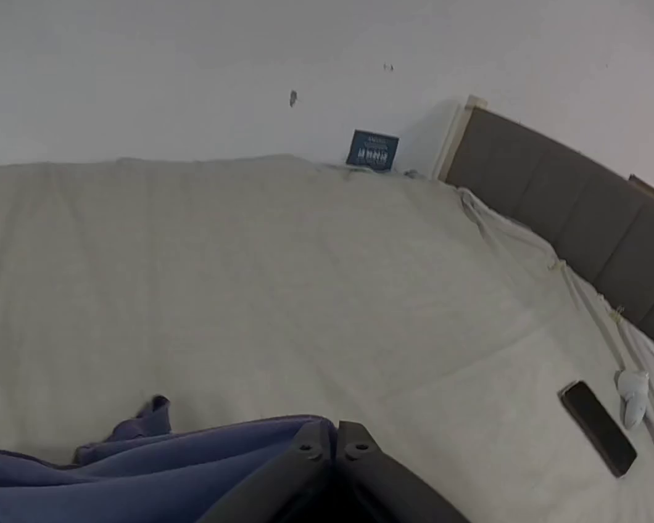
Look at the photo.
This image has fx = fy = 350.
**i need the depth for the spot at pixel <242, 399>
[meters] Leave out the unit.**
0.306

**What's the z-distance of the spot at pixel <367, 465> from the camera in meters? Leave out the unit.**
0.080

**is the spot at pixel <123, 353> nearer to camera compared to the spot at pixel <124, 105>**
yes

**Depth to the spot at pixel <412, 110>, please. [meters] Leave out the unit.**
1.082

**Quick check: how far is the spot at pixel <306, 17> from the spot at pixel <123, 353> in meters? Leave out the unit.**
0.882

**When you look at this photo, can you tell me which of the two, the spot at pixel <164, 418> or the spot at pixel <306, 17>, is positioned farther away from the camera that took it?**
spot at pixel <306, 17>

